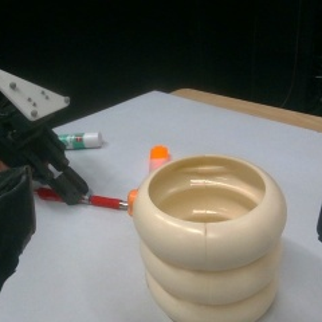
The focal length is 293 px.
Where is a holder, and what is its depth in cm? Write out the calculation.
Position in the image: (211, 227)
Edge pixels: (140, 238), (281, 238)
Span in the image = 281 - 140 = 141 px
Physical span: about 8.5 cm
Distance = focal length * physical span / span in the image = 293 * 8.5 / 141 = 17.7 cm
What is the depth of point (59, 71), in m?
1.080
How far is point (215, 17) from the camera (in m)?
1.515
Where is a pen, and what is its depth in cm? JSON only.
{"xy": [101, 200], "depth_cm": 34.8}
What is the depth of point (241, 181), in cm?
22.6
